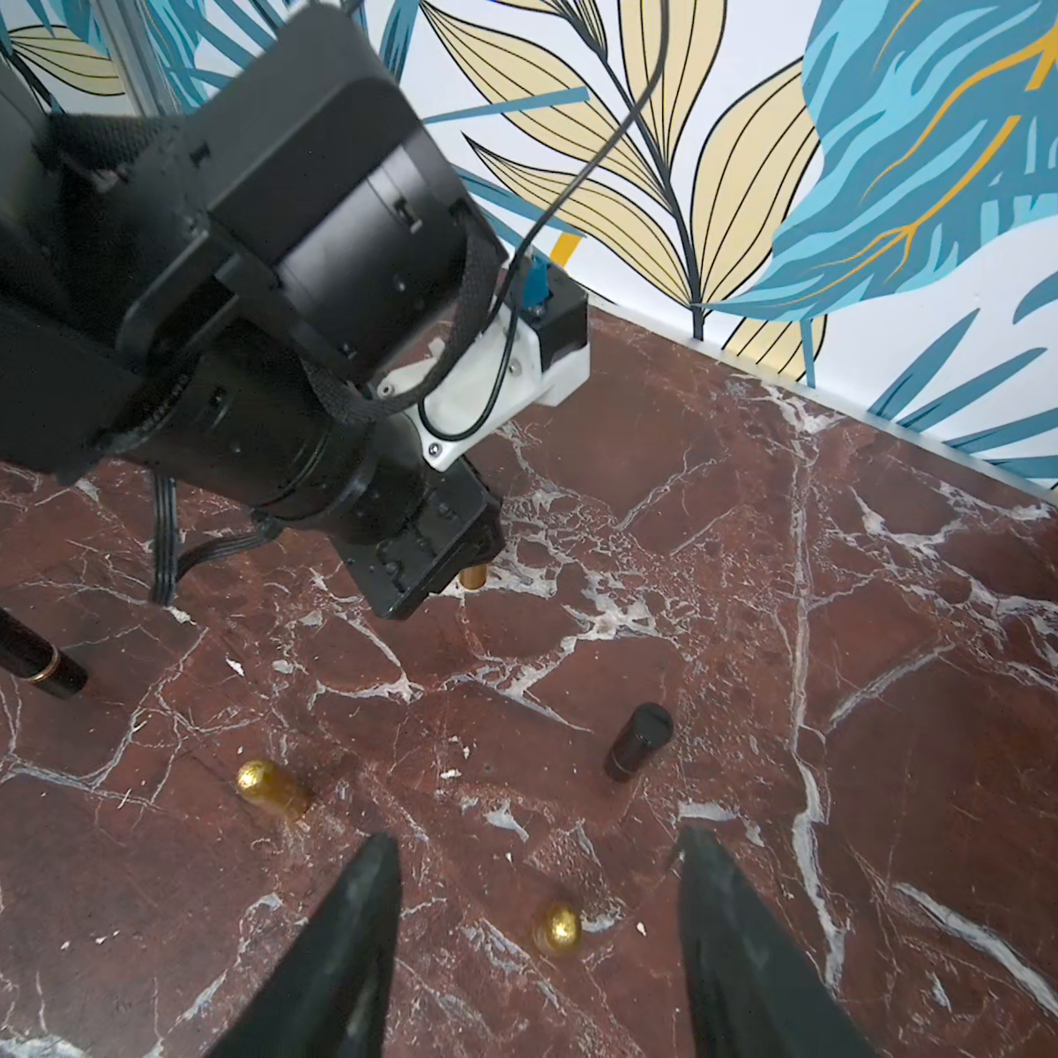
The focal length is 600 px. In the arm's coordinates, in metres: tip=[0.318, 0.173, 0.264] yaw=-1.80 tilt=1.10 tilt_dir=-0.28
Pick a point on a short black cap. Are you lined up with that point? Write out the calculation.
Short black cap: at (637, 742)
Spot straight below the gripper: (485, 946)
Gap right in the image ≈ 0.067 m
Gap up in the image ≈ 0.074 m
Image right, in the arm's axes = (cos(yaw), sin(yaw)) = (cos(-1.80), sin(-1.80)) = (-0.227, -0.974)
Image up, in the arm's axes = (-sin(yaw), cos(yaw)) = (0.974, -0.227)
Move = gap right · image right + gap up · image up = 0.067 · (-0.227, -0.974) + 0.074 · (0.974, -0.227) = (0.057, -0.082) m
Goal = tip + move = (0.318, 0.173) + (0.057, -0.082) = (0.375, 0.091) m
Distance to move = √(0.057² + (-0.082)²) = 0.100 m
Lined up (within 0.02 m)? 0.100 ≥ 0.02, so no
